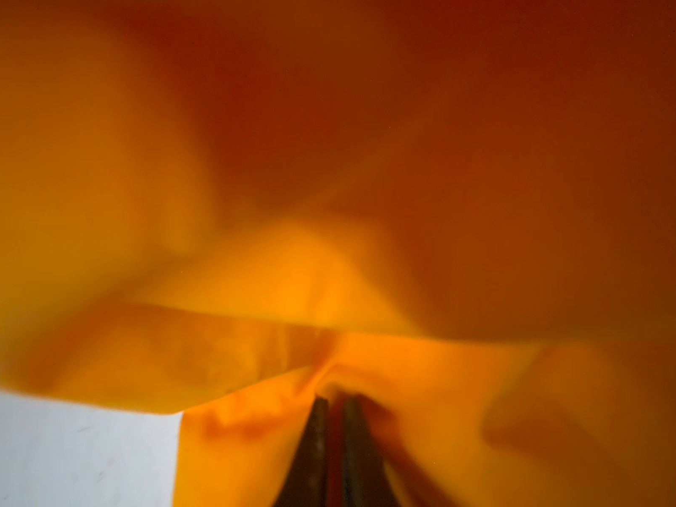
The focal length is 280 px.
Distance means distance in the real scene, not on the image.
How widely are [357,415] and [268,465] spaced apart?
0.172ft

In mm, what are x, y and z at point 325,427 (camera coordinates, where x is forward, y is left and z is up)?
(81, 4, -46)

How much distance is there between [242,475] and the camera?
0.367 feet

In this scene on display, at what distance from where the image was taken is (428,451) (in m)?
0.103

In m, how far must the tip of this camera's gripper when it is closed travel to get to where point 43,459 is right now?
0.156

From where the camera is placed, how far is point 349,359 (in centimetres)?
11.9

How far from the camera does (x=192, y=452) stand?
0.399 ft

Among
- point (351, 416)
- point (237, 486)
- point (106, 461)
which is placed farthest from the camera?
point (106, 461)

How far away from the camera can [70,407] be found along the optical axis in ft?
0.478

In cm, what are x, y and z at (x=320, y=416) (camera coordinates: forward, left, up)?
(8.5, 0.5, -4.5)

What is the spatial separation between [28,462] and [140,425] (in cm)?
6.5

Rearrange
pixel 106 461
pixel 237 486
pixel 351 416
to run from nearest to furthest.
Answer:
pixel 351 416
pixel 237 486
pixel 106 461

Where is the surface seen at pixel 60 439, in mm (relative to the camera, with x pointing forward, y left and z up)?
(141, 138, -86)

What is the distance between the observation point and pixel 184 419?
0.129 meters

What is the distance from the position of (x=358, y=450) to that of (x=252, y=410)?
0.066m

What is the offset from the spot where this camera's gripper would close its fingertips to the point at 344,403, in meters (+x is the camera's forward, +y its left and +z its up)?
(-0.004, -0.004, 0.004)

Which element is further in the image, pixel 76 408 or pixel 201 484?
pixel 76 408

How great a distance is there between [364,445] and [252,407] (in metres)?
0.066

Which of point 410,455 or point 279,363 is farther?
point 279,363

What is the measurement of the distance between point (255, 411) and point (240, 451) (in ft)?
0.046

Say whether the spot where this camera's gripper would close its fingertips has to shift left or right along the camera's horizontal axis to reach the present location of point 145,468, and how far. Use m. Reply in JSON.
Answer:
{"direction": "left", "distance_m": 0.083}

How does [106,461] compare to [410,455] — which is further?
[106,461]

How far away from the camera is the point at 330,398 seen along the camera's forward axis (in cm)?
11.5

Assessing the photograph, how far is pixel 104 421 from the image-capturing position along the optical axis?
0.138 m

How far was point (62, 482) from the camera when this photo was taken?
0.133 m

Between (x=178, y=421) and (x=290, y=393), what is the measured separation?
57mm
